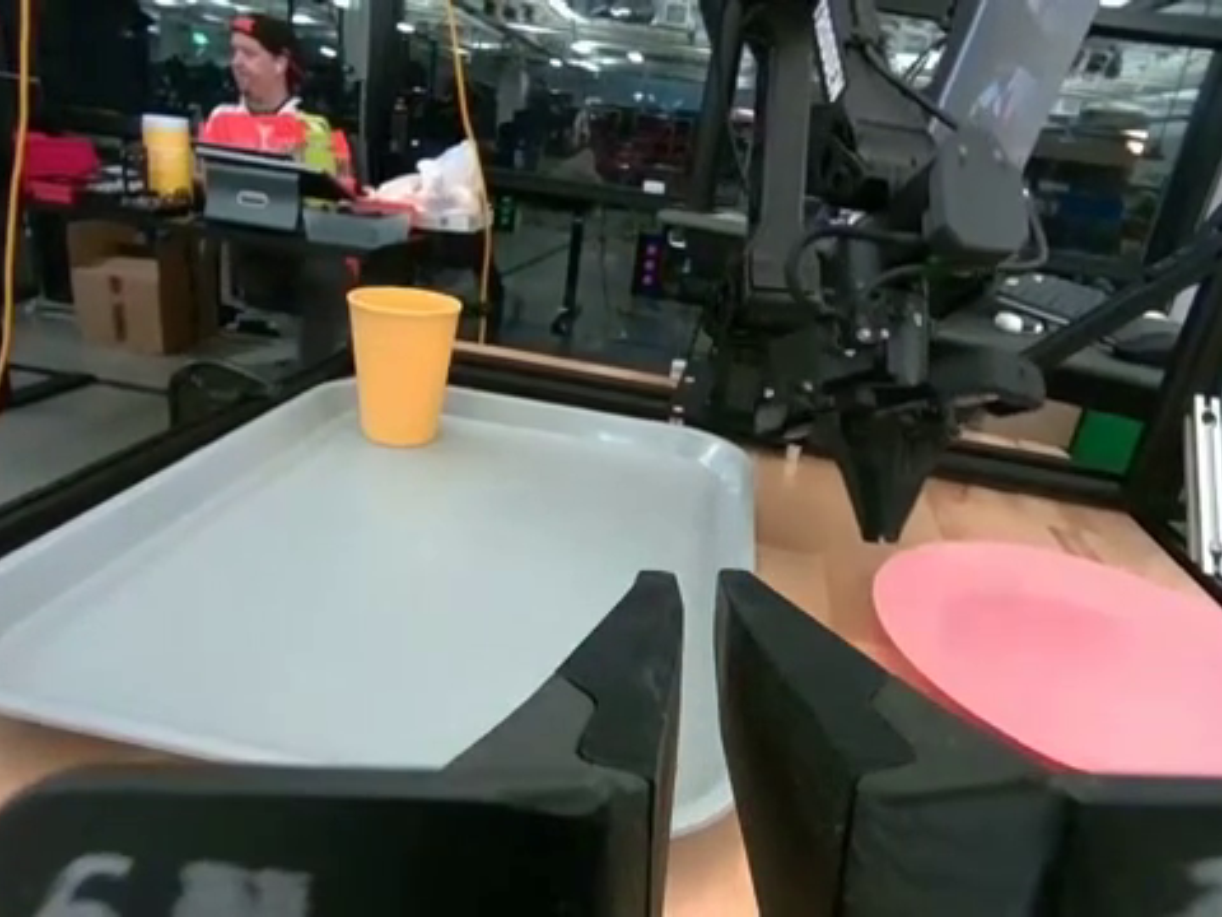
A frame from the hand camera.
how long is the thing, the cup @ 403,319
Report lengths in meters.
Approximately 0.116 m.
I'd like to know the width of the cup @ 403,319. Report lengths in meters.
Approximately 0.064 m.
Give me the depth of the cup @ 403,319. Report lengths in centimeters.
Approximately 56.9 cm.
